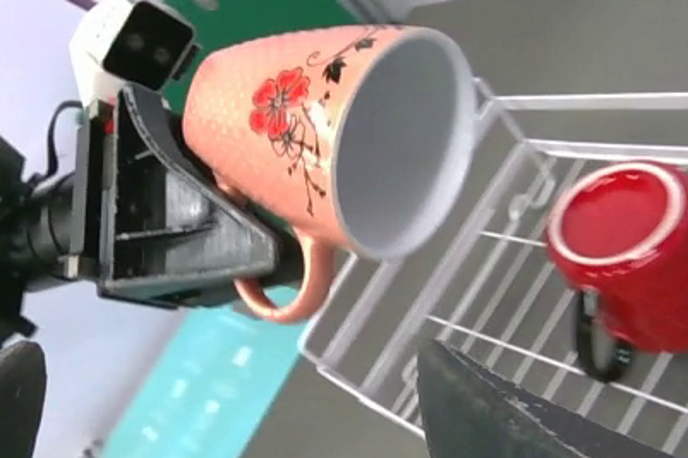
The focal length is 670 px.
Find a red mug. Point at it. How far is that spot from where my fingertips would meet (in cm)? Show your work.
Where the fingertips would meet: at (230, 354), depth ≈ 14.9 cm
Red mug: at (633, 235), depth ≈ 36.0 cm
Forward = object depth - fingertip depth = 36.0 - 14.9 = 21.1 cm
Right of the fingertips ≈ 21.3 cm
Down from the fingertips ≈ -3.5 cm
Straight-line distance = sqrt(forward^2 + right^2 + down^2) = sqrt(21.1^2 + 21.3^2 + (-3.5)^2) = 30.2 cm
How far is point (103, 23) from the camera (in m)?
0.338
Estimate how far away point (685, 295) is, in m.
0.367
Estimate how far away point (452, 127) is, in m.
0.234
